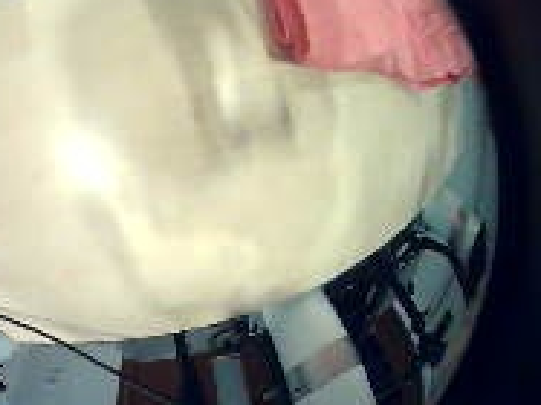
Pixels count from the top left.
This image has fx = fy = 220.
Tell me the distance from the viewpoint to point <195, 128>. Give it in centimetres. Close to 13.6 cm.
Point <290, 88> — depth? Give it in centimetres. About 16.3 cm from the camera.
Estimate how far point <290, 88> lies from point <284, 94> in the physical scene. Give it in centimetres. That's roughly 0.7 cm.
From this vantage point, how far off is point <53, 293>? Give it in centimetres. Estimated at 13.2 cm.
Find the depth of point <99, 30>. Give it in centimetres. The camera is 7.7 cm from point <99, 30>.
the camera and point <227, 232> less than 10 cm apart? no
